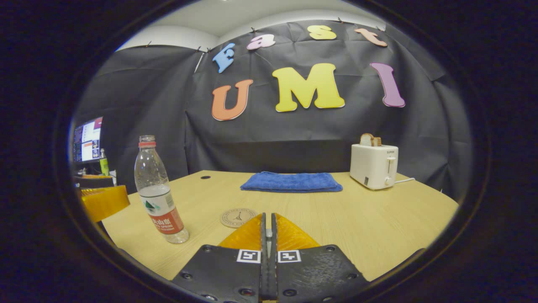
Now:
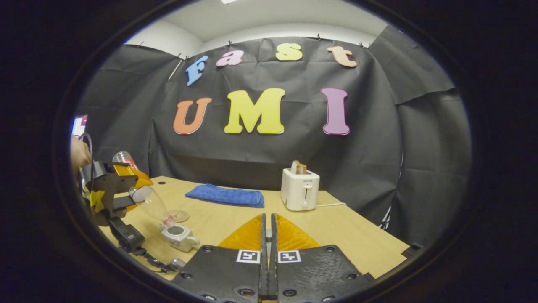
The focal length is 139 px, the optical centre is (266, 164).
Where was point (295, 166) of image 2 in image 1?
[368, 139]
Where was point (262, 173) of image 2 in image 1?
[326, 153]
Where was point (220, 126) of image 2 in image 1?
[269, 106]
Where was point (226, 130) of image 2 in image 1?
[278, 109]
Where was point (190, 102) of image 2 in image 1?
[227, 86]
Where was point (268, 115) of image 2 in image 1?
[324, 89]
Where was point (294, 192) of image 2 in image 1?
[377, 167]
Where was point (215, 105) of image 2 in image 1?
[259, 86]
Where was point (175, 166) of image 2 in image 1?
[219, 157]
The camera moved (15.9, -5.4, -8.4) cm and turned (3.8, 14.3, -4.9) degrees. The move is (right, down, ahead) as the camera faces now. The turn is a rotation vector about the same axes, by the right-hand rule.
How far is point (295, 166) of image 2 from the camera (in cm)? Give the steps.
In image 1: (368, 139)
Lens distortion: too large to triangulate
Estimated depth ≈ 59.8 cm
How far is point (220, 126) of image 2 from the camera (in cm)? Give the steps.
In image 1: (269, 106)
Lens distortion: too large to triangulate
Estimated depth ≈ 79.9 cm
